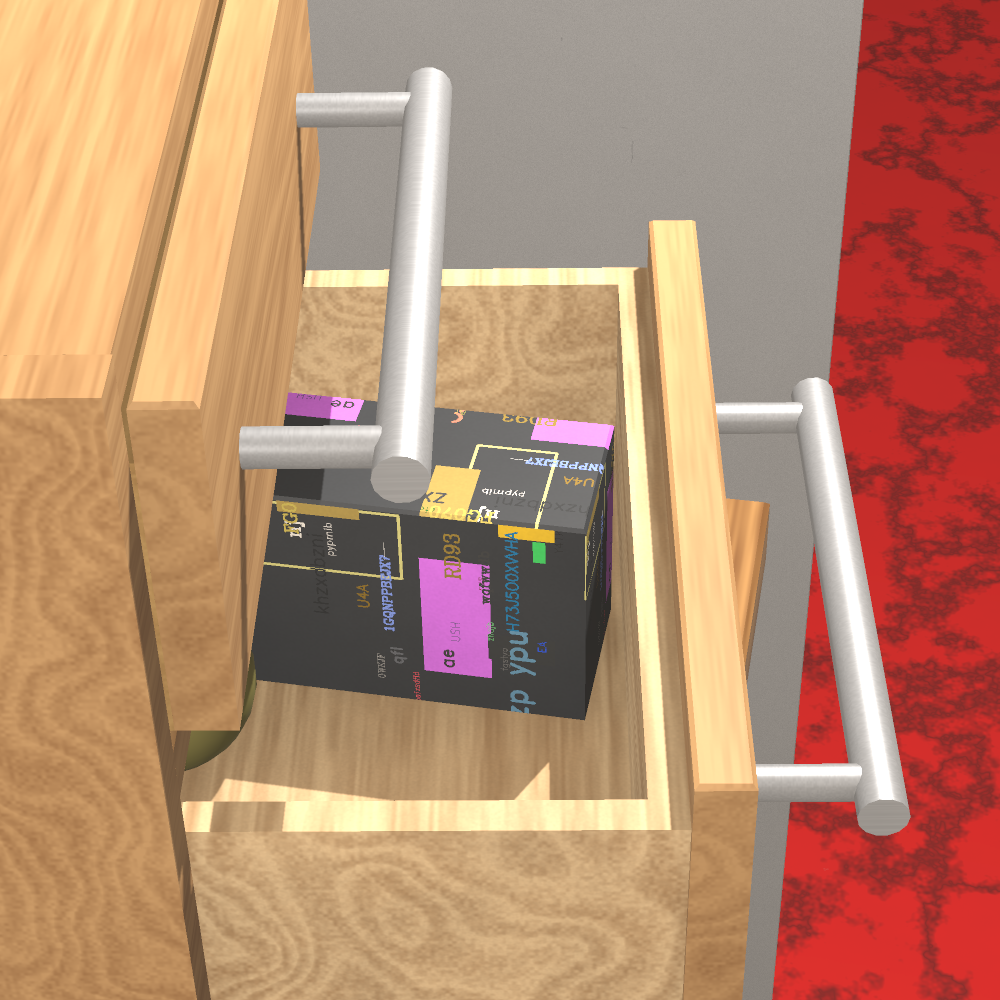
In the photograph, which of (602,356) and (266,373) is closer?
(266,373)

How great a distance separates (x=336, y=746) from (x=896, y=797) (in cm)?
14.0

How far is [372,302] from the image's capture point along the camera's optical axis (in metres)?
0.58

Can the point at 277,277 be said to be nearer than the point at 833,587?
Yes

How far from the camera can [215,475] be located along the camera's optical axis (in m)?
0.38

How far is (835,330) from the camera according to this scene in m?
2.10

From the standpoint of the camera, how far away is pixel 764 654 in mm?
1181

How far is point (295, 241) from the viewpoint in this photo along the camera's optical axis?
0.51 m

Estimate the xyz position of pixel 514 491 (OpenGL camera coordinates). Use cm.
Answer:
(0.3, 0.2, -51.0)

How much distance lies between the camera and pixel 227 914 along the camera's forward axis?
444 millimetres

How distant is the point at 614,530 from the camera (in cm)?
59.2

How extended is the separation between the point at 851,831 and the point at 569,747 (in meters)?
1.12

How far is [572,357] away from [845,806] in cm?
109.2

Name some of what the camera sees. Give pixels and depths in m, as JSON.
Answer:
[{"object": "box", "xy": [445, 566], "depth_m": 0.513}]

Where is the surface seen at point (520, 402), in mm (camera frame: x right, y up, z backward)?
(6, 26, -601)

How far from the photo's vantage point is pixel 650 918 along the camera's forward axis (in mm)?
444

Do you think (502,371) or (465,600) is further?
(502,371)

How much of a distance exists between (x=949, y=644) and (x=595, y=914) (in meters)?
1.36
